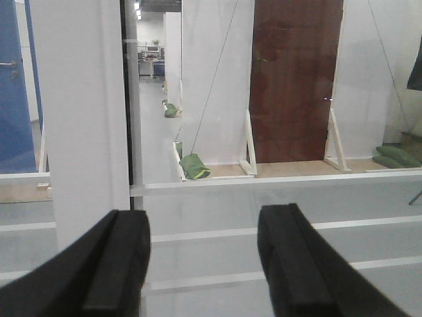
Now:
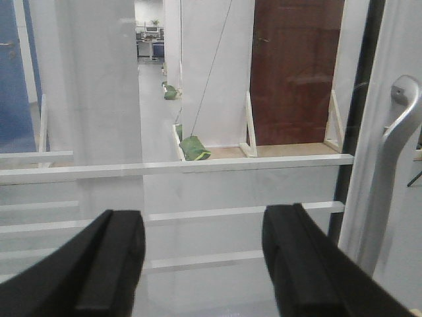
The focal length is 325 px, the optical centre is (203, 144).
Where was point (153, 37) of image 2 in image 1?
[154, 57]
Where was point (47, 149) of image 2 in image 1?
[47, 169]
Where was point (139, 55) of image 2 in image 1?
[140, 74]
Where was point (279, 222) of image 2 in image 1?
on the gripper
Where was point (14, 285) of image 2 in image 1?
on the gripper
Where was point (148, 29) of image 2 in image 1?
[149, 49]
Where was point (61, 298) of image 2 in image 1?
on the gripper
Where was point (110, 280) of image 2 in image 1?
on the gripper
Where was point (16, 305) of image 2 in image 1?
on the gripper
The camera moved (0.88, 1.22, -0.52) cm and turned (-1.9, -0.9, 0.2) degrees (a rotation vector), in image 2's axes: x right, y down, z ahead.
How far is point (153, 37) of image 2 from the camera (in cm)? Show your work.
Same point in image 1: (154, 57)
Lens distortion: small
Corrected for the turn = (154, 57) rotated by (1.9, 0.9, -0.2) degrees = (158, 46)
Shift in y = 46 - 37 = 9 px, too small to triangulate
Estimated depth ~ 36.5 cm
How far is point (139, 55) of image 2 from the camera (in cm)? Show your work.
Same point in image 1: (140, 74)
Lens distortion: small
Corrected for the turn = (140, 74) rotated by (1.9, 0.9, -0.2) degrees = (145, 63)
Shift in y = 63 - 55 = 8 px, too small to triangulate
Estimated depth ~ 37.5 cm
